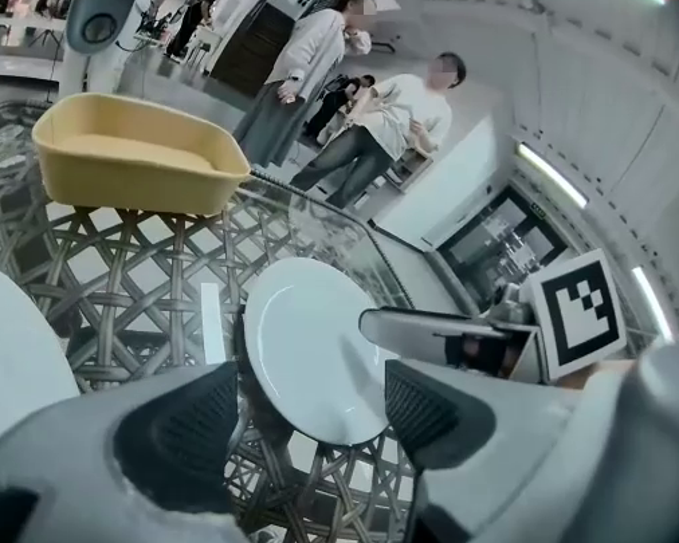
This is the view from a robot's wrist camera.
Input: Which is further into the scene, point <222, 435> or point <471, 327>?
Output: point <471, 327>
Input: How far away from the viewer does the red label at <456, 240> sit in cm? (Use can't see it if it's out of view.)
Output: can't see it
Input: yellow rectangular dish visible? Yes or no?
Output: yes
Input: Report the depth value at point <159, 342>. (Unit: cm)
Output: 8.4
